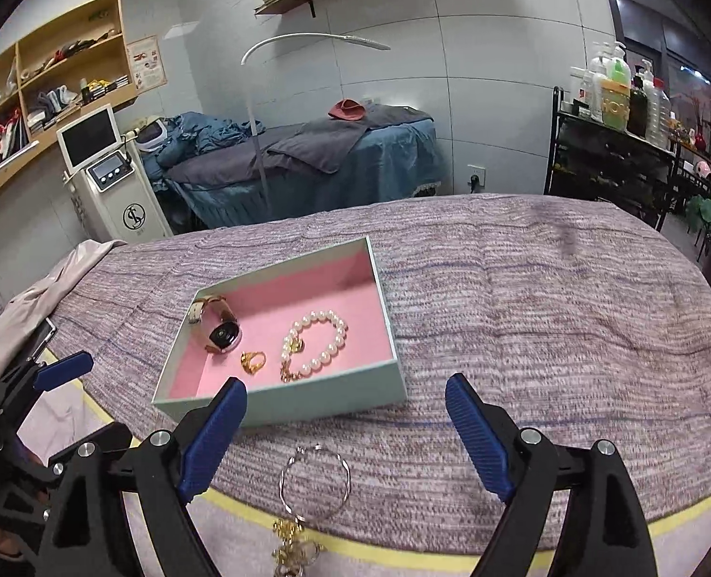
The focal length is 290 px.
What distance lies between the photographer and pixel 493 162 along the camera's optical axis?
1085 millimetres

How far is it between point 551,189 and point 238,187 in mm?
1085

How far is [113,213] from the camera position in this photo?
3.371 ft

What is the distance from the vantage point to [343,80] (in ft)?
4.080

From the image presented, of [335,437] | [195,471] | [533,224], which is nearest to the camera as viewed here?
[195,471]

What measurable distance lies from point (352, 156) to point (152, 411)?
30.35 inches

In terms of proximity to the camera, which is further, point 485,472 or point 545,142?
point 545,142

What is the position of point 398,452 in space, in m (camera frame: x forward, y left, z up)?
(0.164, -0.028, -0.104)

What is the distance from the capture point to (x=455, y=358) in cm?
20.2

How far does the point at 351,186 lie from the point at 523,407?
0.790m

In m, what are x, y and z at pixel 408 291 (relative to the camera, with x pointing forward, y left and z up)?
(0.275, -0.050, -0.002)

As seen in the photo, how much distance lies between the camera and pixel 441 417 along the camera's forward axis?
173 millimetres

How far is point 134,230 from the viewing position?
1.159 m

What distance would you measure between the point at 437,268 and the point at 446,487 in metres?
0.200

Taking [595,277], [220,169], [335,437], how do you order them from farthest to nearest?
[220,169] → [595,277] → [335,437]

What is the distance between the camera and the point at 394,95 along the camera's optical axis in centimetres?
115.5

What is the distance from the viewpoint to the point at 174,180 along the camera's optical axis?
1.431m

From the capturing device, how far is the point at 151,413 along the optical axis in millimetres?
226

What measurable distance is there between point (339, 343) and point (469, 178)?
1242 mm

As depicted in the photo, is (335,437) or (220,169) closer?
(335,437)

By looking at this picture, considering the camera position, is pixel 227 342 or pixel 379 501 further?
pixel 227 342

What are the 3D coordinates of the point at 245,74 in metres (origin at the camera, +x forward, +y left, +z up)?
(1.566, 0.769, 1.537)

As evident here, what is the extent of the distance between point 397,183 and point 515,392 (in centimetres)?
82.6
